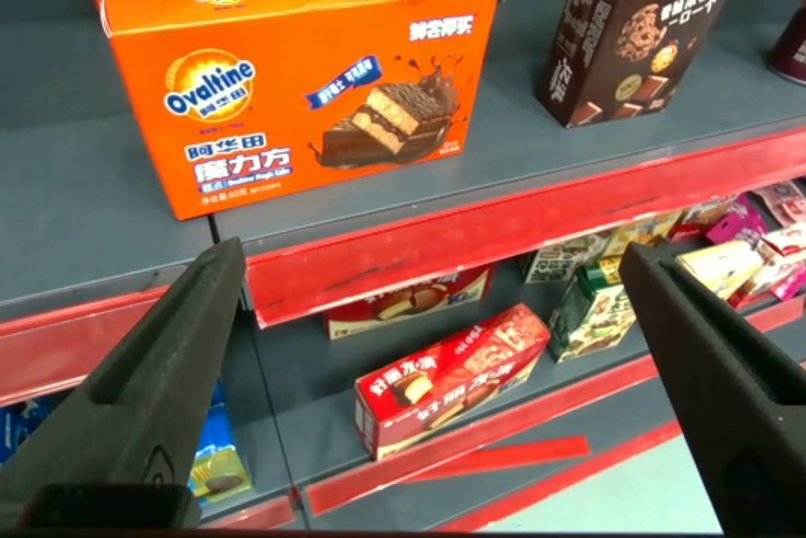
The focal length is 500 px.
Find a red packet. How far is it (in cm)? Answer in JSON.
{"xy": [449, 377], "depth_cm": 52.6}
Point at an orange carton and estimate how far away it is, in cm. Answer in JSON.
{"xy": [299, 98], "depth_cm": 23.2}
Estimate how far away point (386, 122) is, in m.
0.26
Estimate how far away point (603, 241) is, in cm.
68.7
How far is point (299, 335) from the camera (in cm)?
65.9
